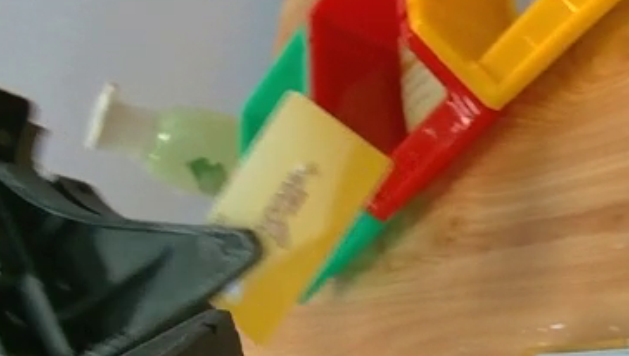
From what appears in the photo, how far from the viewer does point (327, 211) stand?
0.929ft

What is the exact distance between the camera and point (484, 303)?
41.9 cm

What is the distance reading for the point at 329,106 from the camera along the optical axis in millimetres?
532

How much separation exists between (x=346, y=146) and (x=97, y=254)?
0.110m

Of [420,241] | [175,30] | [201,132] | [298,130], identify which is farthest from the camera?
[175,30]

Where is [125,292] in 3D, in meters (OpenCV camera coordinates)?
(-0.072, 0.045, 0.303)

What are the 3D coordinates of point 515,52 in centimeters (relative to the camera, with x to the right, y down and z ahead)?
(10.9, -6.8, 39.5)

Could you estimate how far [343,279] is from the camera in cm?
58.8

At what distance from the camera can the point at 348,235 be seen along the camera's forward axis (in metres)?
0.519

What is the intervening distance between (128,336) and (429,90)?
1.011ft

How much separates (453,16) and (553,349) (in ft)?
0.660

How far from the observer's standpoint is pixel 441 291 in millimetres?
462

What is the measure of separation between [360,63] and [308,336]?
8.83 inches

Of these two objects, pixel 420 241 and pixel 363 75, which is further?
pixel 363 75

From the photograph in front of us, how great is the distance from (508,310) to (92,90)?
59.5cm

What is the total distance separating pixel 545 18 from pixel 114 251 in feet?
0.776

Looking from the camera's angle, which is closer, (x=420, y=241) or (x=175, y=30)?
(x=420, y=241)

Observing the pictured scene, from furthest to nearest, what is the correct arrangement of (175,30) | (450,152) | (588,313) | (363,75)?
1. (175,30)
2. (363,75)
3. (450,152)
4. (588,313)

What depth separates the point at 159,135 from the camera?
66.2 centimetres

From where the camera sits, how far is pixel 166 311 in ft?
0.961

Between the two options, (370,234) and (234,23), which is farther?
(234,23)

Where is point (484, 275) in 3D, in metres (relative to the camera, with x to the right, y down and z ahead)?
(0.101, 0.057, 0.427)

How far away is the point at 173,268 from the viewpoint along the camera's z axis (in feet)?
0.971
